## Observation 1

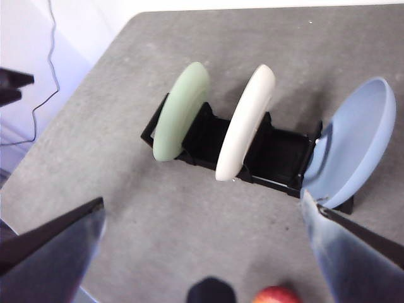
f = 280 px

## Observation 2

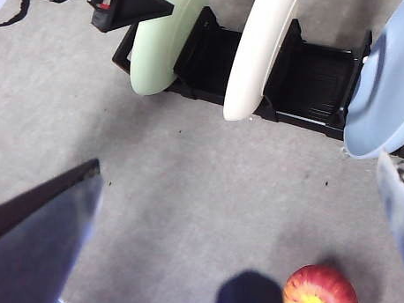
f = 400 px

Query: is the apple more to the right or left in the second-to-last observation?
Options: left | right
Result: right
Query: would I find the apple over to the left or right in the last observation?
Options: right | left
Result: right
